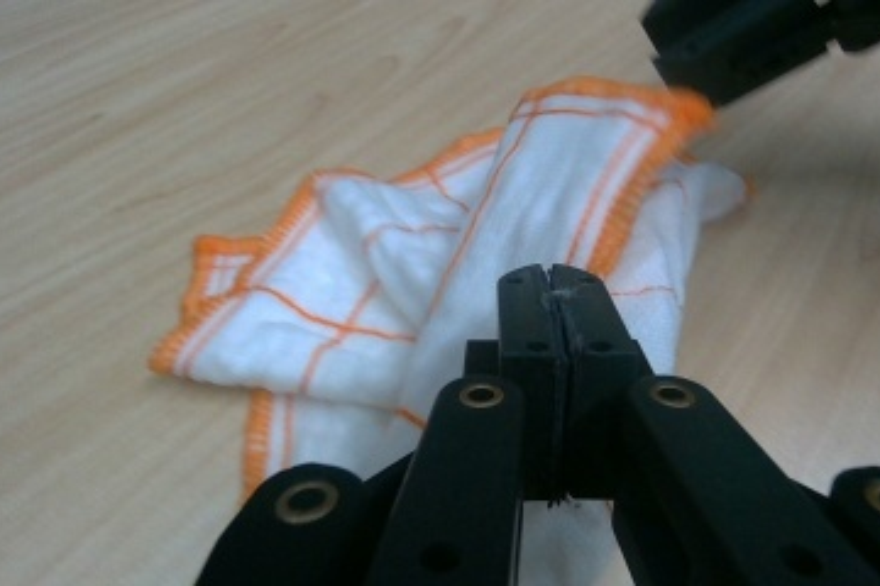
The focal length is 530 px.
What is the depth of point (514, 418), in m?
0.068
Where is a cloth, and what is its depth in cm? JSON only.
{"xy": [336, 306], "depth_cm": 16.9}
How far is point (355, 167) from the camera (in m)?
0.216
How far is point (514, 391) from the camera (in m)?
0.073
